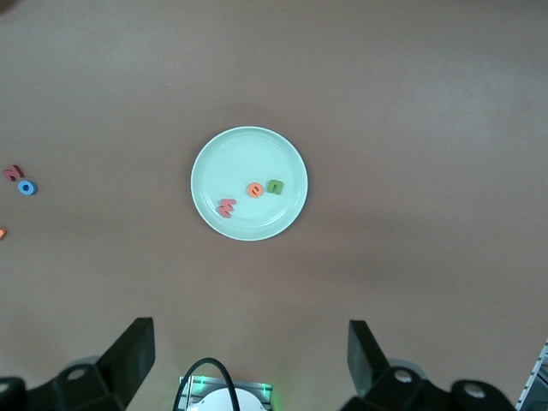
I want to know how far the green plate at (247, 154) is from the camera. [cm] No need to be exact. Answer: 57
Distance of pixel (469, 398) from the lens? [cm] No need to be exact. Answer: 9
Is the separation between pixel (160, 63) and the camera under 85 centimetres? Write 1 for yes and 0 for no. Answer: 1
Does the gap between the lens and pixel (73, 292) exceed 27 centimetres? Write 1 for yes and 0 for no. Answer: 1
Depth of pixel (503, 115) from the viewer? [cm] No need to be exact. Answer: 58
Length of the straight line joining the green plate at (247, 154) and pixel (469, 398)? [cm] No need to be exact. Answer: 51
